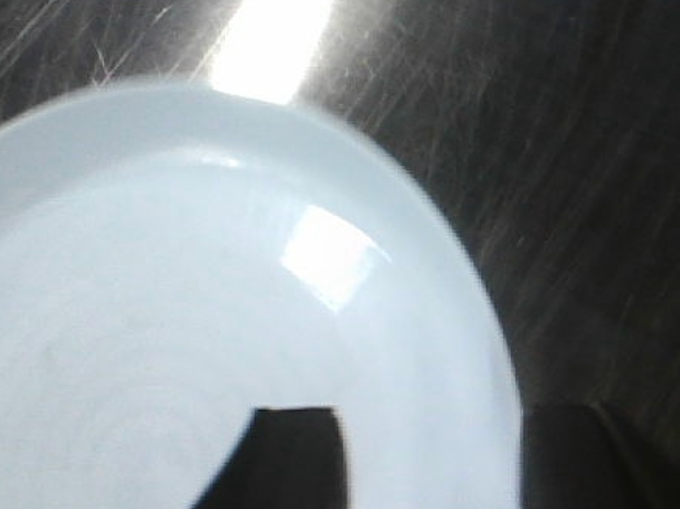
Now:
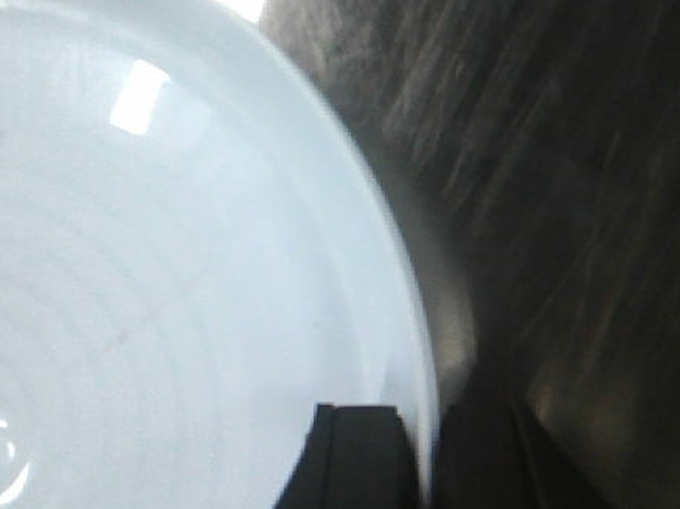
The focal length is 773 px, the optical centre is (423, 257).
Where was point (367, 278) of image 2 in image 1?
[448, 384]
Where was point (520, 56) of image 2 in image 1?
[564, 237]
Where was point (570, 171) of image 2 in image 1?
[596, 320]
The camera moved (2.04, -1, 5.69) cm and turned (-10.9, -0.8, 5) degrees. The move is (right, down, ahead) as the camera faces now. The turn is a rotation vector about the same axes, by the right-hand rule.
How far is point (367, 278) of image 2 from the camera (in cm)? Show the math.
Match in image 1: (448, 384)
Lens distortion: small
With the camera's turn undone = (448, 384) rotated by (10.9, 0.8, -5) degrees = (463, 233)
Shift in x = 463 - 367 = 96 px
Pixels from centre = 463 - 423 = 40 px
Depth = (focal length * move right - pixels from centre * move ahead) / shift = (773 * 2.04 - 40 * 5.69) / 96 = (1576.92 - 227.6) / 96 = 1349.32 / 96 = 14.1 cm
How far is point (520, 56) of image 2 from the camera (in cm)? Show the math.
Match in image 1: (564, 237)
Lens distortion: small
With the camera's turn undone = (564, 237) rotated by (10.9, 0.8, -5) degrees = (570, 74)
Shift in x = 570 - 520 = 50 px
Pixels from centre = 570 - 423 = 147 px
Depth = (focal length * move right - pixels from centre * move ahead) / shift = (773 * 2.04 - 147 * 5.69) / 50 = (1576.92 - 836.43) / 50 = 740.49 / 50 = 14.8 cm
